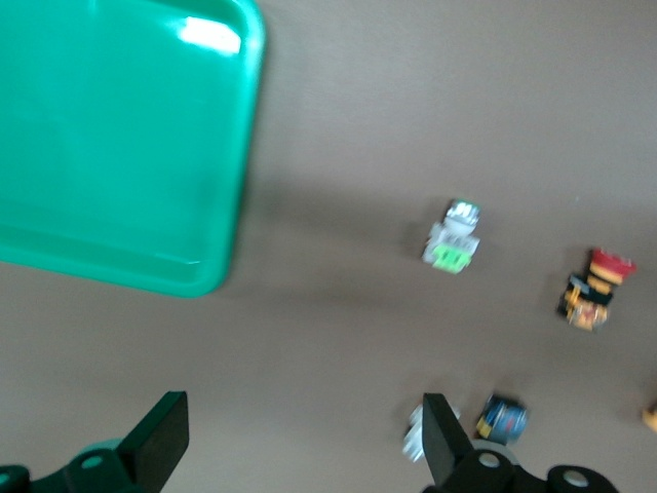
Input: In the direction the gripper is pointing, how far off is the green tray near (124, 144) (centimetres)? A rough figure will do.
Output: 20 cm.
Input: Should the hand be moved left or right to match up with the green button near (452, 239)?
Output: Right.
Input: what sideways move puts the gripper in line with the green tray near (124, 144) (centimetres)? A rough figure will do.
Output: 18 cm to the left.
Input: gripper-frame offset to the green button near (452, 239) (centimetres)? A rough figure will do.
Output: 12 cm to the right; 5 cm up; 20 cm forward.
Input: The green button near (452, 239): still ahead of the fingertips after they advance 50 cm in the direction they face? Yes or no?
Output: No.
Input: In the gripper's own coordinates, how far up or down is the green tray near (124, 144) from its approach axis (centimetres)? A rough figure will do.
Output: 14 cm up.
